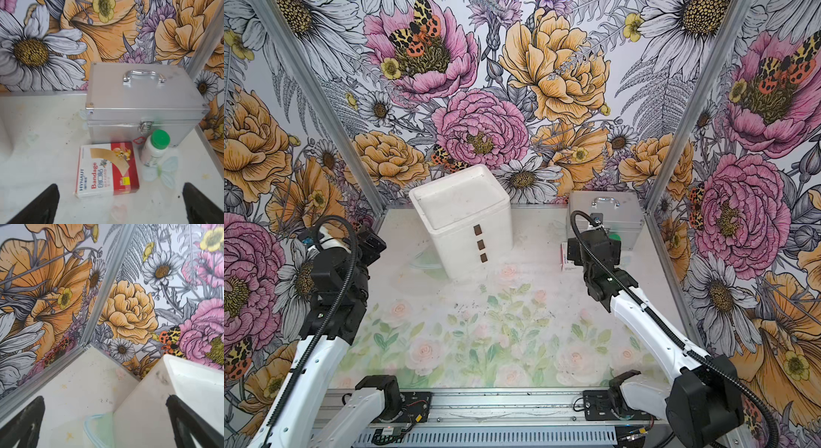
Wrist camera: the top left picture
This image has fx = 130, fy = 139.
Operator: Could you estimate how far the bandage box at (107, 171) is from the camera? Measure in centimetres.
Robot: 28.0 centimetres
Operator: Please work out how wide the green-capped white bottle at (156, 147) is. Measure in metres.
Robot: 0.047 metres
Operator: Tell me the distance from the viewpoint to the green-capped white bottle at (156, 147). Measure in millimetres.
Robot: 271 millimetres
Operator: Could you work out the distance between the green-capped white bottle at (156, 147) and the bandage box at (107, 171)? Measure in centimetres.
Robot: 11.9 centimetres
